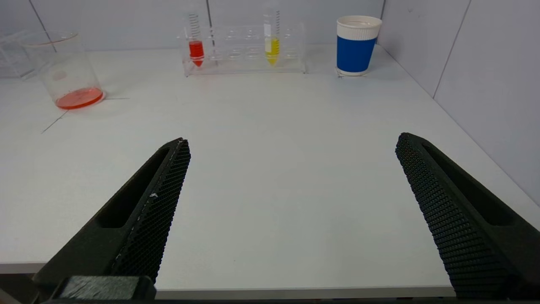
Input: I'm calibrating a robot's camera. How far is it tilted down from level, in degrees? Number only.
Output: 38
